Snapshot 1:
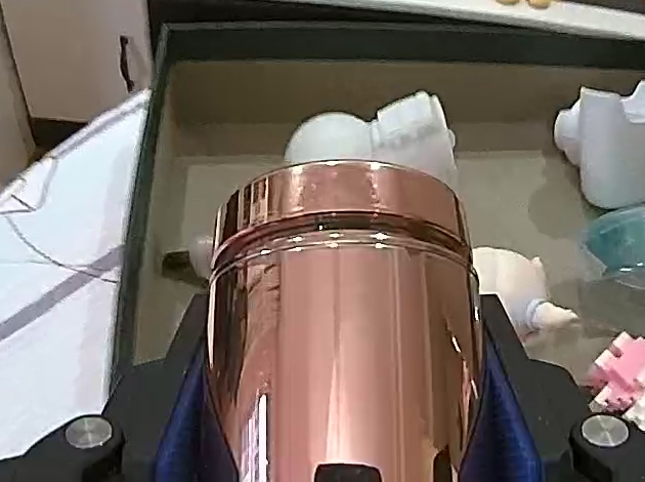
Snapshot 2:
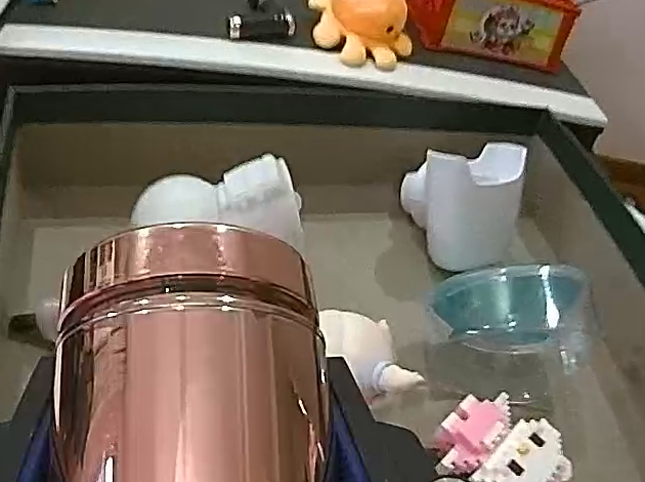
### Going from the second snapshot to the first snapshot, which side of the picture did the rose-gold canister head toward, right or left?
Right

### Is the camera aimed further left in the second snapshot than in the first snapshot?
No

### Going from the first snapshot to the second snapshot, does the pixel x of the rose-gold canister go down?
Yes

